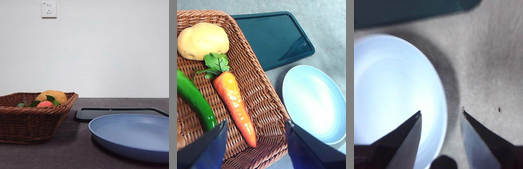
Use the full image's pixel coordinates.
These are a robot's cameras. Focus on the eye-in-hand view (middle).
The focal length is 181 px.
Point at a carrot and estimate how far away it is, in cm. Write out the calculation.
Position in the image: (234, 107)
Endpoints: (220, 74), (256, 136)
Size in pixels = √((256 - 220)² + (136 - 74)²) = 72 px
Real size ≈ 12.5 cm
Depth = focal length × real size / size in pixels = 181 × 12.5 / 72 = 31.4 cm
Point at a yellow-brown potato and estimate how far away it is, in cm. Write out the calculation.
Position in the image: (202, 41)
Endpoints: (177, 49), (226, 33)
Size in pixels = √((226 - 177)² + (49 - 33)²) = 52 px
Real size ≈ 9.0 cm
Depth = focal length × real size / size in pixels = 181 × 9.0 / 52 = 31.3 cm
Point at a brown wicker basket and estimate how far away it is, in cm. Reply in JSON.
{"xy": [261, 93], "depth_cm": 33.6}
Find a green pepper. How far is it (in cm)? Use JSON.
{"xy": [190, 95], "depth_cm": 28.2}
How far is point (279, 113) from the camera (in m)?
0.32
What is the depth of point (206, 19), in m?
0.34
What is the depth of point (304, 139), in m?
0.08
